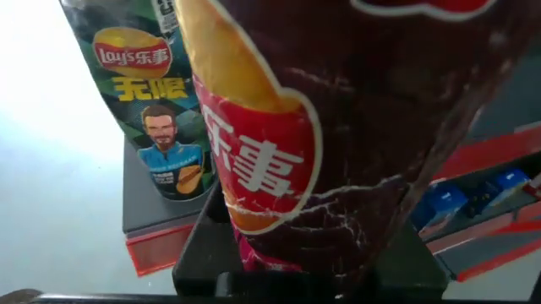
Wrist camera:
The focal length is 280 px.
- How much distance separates the camera from pixel 482,138? Use a full sentence.
- The distance from the camera to pixel 482,138 is 34.6 cm.
- How much distance separates the camera from pixel 471,179? Use a full sentence.
- The distance from the camera to pixel 471,179 is 40.7 cm.
- How much distance separates the camera from pixel 191,197? Use a full sentence.
- The distance from the camera to pixel 191,197 is 26.8 cm.
- How much distance separates the camera from pixel 505,148? Use a full sentence.
- The distance from the camera to pixel 505,148 is 35.6 cm.
- How much distance separates the camera from pixel 188,171? Use a full sentence.
- The distance from the camera to pixel 188,171 is 24.1 cm.
- How much distance separates the camera from pixel 190,189? Use a full sentence.
- The distance from the camera to pixel 190,189 is 25.9 cm.
- How much distance separates the camera from pixel 179,217? Use a full sentence.
- Pixel 179,217 sits 25.9 cm from the camera.
